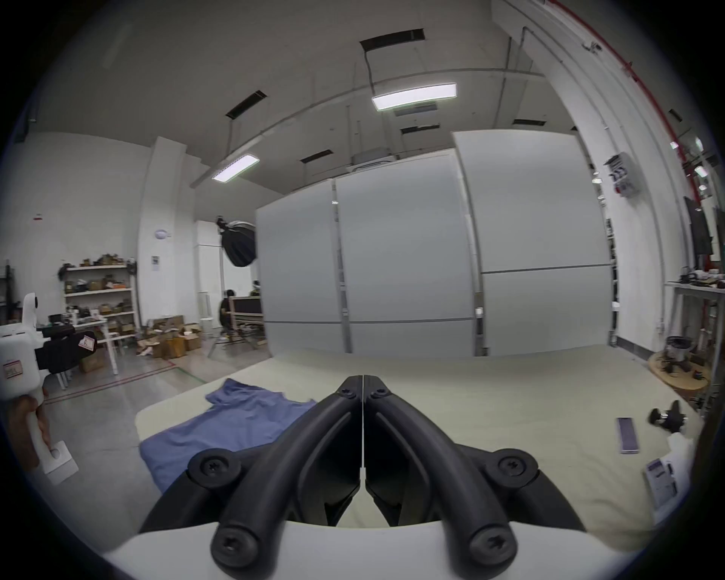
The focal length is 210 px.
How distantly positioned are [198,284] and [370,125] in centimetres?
659.4

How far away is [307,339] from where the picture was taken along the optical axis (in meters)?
1.882

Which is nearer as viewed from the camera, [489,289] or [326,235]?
[489,289]

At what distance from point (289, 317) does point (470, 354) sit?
1586 mm

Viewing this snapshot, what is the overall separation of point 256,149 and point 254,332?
5.660 meters

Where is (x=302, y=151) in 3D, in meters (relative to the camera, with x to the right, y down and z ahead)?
(-1.978, -4.606, 5.970)

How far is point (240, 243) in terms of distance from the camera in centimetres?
315.4

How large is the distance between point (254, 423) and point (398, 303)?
1.213 m

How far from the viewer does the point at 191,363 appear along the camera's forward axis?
2.332m

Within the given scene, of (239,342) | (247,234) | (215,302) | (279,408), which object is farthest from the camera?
(215,302)

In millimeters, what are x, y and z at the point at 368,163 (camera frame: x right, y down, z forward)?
(138, -2678, 4017)

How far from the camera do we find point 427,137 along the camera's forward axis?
5.568 meters

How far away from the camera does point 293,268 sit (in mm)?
1884

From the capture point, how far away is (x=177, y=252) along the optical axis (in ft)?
14.230

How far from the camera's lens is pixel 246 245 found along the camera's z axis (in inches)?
126.17

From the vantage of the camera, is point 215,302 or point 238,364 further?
point 215,302

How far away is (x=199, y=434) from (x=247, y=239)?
333.0cm

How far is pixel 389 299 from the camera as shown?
157.7cm

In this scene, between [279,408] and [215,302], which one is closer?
[279,408]

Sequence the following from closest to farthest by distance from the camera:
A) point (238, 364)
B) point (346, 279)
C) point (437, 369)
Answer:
point (437, 369), point (346, 279), point (238, 364)

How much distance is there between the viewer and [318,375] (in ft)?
3.209

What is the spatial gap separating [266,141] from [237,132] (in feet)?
3.736

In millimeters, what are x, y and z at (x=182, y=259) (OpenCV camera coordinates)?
(-4894, -849, 4501)
